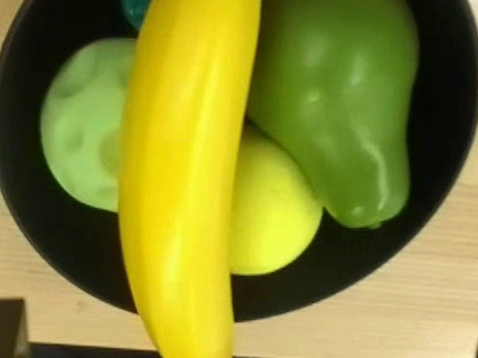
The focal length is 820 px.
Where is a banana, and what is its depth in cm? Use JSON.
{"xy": [185, 156], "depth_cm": 23.7}
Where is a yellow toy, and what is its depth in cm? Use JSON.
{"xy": [273, 209], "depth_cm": 29.9}
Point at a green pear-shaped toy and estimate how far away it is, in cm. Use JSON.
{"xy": [337, 79], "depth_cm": 26.7}
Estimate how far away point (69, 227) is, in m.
0.326
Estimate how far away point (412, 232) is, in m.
0.310
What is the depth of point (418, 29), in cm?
27.8
